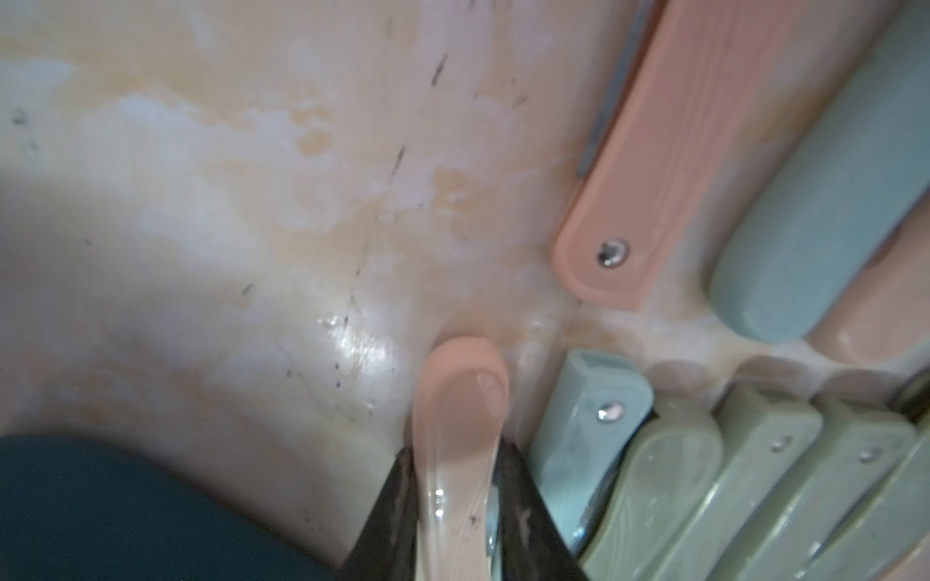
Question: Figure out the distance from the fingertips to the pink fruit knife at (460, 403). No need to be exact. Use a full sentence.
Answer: From the end effector fingertips to the pink fruit knife at (460, 403) it is 3 cm.

